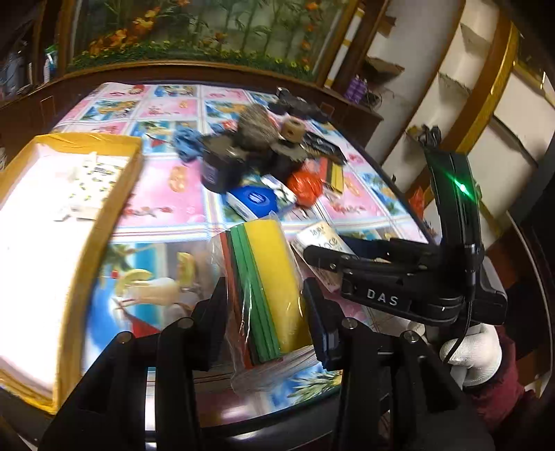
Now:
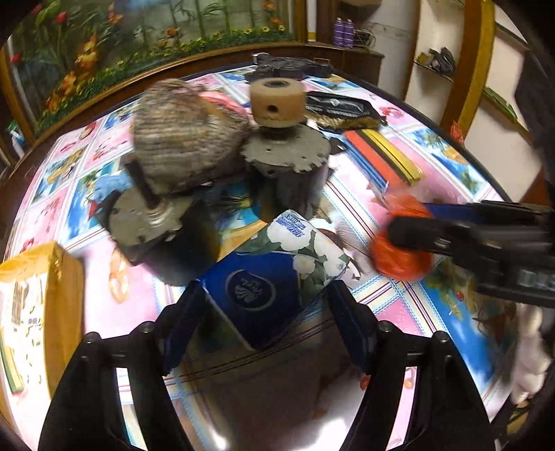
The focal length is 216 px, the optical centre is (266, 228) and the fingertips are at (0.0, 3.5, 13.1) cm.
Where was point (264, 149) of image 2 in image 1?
[279, 147]
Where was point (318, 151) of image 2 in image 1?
[301, 155]
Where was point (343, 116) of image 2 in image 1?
[321, 151]
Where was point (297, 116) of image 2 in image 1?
[299, 140]
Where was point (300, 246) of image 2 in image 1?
[277, 187]
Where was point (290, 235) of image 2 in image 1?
[272, 183]
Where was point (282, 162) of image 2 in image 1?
[286, 154]
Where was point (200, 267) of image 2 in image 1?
[230, 188]
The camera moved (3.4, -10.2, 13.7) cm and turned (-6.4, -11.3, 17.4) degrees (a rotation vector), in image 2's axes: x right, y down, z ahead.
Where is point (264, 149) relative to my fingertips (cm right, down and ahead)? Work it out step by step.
Match in image 1: (279, 147)
Lens distortion: too large to triangulate
Depth ≈ 12.7 cm
Right of the camera ≈ -0.2 cm
Down from the camera ≈ -4.9 cm
From the fingertips = (right, down, depth) − fingertips = (-0.2, -4.9, 12.7) − (0.0, 3.5, 13.1) = (-0.2, -8.4, -0.4) cm
Between the fingers? no
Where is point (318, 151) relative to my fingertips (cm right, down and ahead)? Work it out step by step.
Match in image 1: (301, 155)
Lens distortion: too large to triangulate
Depth ≈ 12.6 cm
Right of the camera ≈ 3.2 cm
Down from the camera ≈ -4.9 cm
From the fingertips = (right, down, depth) − fingertips = (3.2, -4.9, 12.6) − (0.0, 3.5, 13.1) = (3.2, -8.4, -0.5) cm
Between the fingers? no
